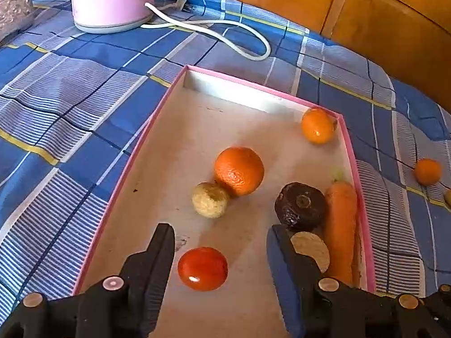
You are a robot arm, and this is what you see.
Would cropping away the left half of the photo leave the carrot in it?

Yes.

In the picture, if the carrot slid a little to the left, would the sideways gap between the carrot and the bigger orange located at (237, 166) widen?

No.

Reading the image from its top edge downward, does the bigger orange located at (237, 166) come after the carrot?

No.

